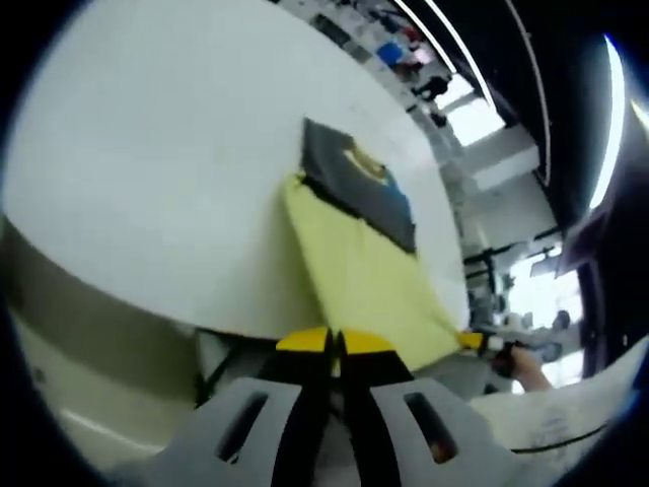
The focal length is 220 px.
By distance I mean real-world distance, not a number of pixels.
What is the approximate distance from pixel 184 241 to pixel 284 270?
0.113 m

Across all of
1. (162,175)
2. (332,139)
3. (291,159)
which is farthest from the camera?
(332,139)

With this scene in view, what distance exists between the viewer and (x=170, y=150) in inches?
6.69

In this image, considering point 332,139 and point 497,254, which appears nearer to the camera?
point 332,139

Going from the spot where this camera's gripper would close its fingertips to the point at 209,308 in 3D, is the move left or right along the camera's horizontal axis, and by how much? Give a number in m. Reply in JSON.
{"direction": "left", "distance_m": 0.109}

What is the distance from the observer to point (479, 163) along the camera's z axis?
348.0cm

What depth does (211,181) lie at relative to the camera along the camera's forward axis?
20.1cm

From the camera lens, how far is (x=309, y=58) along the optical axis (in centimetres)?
47.6

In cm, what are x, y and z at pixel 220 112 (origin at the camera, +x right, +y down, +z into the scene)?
(-15.3, -17.0, 22.8)

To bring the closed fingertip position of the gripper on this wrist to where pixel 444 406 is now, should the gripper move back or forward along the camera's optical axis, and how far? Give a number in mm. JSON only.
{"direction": "back", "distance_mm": 78}

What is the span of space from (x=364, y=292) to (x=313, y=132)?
28.0cm

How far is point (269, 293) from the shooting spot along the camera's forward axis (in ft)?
0.692

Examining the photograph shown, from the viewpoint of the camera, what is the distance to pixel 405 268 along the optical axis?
0.373m

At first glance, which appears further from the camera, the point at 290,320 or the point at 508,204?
the point at 508,204

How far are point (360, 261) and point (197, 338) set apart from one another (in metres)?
0.216

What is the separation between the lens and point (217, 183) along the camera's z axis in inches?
8.10

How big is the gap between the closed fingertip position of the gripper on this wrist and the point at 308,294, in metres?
0.125

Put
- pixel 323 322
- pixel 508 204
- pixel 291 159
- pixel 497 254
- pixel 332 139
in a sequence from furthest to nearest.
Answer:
1. pixel 508 204
2. pixel 497 254
3. pixel 332 139
4. pixel 291 159
5. pixel 323 322

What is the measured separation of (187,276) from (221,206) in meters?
0.082

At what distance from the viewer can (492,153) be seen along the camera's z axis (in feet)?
10.704

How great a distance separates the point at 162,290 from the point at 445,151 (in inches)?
110.43

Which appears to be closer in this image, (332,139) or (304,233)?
(304,233)

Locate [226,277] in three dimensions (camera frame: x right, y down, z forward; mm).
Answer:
(-101, 38, 186)

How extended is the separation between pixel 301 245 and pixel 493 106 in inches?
270.07

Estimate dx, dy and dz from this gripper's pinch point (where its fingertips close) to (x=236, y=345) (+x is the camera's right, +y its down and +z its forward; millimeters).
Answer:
(-87, 50, 45)

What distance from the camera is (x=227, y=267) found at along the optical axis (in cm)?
19.0

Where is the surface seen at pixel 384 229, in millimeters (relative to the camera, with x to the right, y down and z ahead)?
(94, -14, 382)
